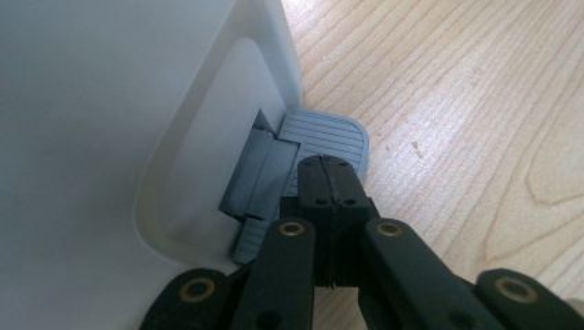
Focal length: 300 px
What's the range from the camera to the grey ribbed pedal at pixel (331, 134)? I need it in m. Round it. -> That's 0.11 metres.
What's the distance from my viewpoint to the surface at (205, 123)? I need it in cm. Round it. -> 8 centimetres from the camera.
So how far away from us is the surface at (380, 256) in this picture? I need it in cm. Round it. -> Looks like 6 centimetres.
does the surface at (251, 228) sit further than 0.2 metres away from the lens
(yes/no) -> No
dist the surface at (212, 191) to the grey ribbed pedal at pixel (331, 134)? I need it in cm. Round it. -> 5 centimetres
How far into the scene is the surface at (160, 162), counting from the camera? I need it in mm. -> Somewhere near 64 millimetres.
